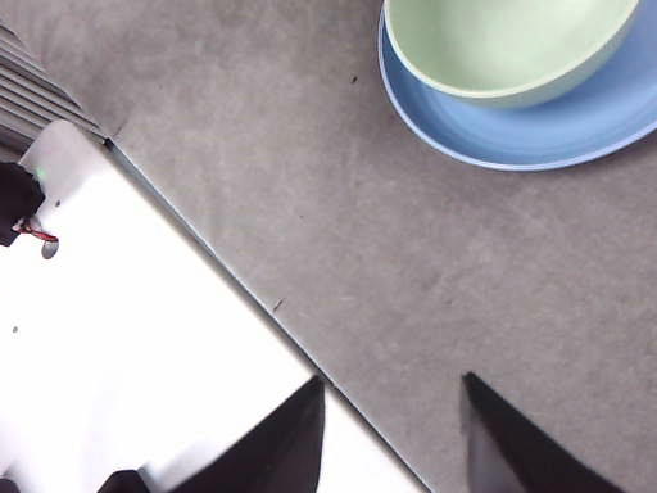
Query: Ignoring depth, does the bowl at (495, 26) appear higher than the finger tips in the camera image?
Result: yes
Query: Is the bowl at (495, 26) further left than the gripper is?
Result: no
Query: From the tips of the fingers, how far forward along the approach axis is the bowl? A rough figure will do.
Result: 275 millimetres
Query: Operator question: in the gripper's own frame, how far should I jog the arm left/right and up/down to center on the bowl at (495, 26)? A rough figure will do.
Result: right 64 millimetres / up 74 millimetres
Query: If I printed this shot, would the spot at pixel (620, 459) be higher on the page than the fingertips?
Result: no
